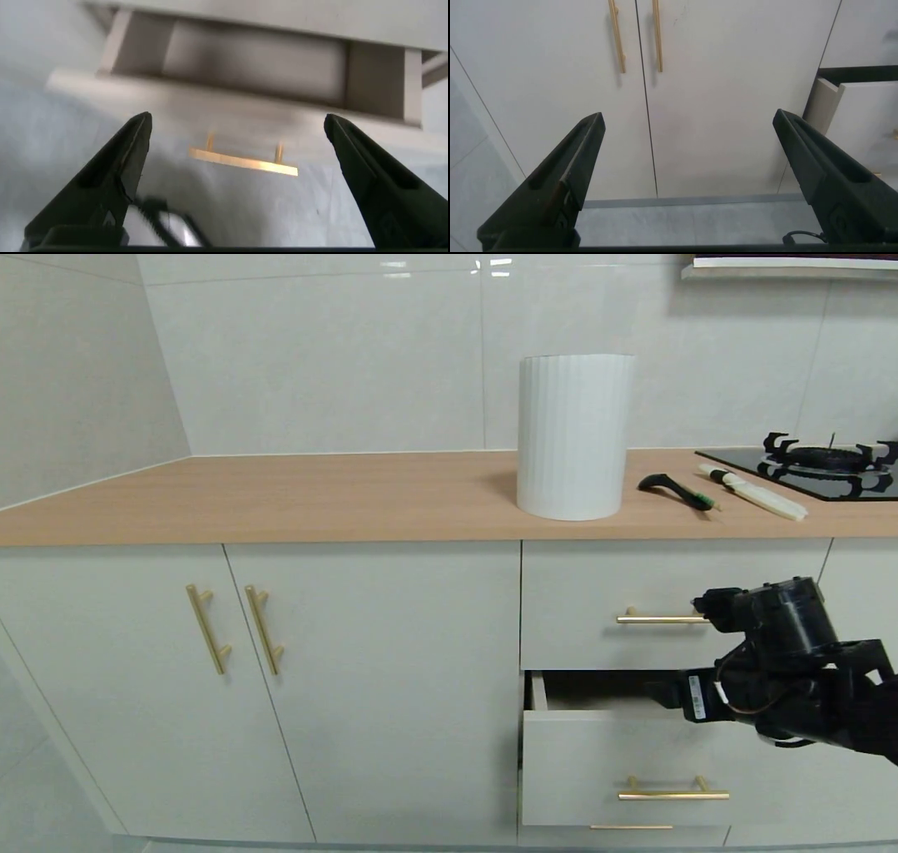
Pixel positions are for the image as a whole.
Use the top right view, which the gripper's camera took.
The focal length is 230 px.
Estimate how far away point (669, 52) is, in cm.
48.3
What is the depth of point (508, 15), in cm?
43.6
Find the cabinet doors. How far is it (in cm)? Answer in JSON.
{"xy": [730, 105], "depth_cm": 56.2}
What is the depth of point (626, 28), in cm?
45.3
